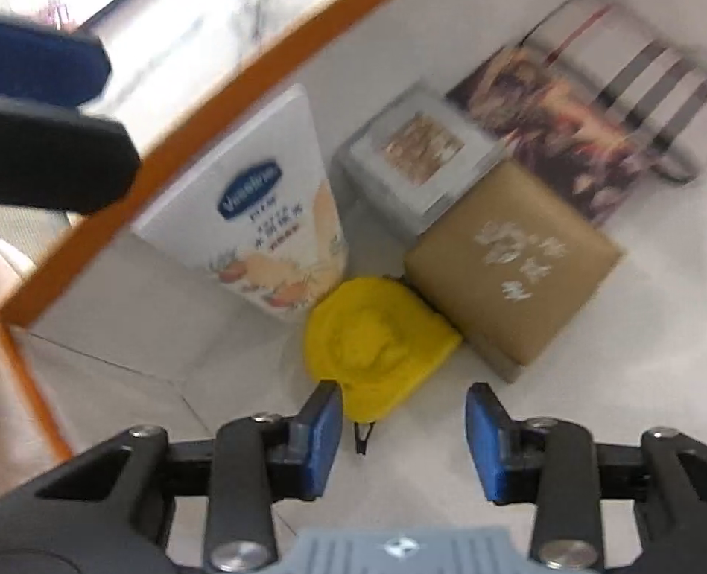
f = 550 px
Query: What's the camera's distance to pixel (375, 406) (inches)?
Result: 8.5
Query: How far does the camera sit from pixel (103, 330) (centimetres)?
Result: 19.3
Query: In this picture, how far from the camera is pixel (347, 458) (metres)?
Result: 0.221
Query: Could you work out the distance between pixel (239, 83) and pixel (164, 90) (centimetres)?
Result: 16.5
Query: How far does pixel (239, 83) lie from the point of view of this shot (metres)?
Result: 0.165
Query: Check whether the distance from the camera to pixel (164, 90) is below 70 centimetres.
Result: yes
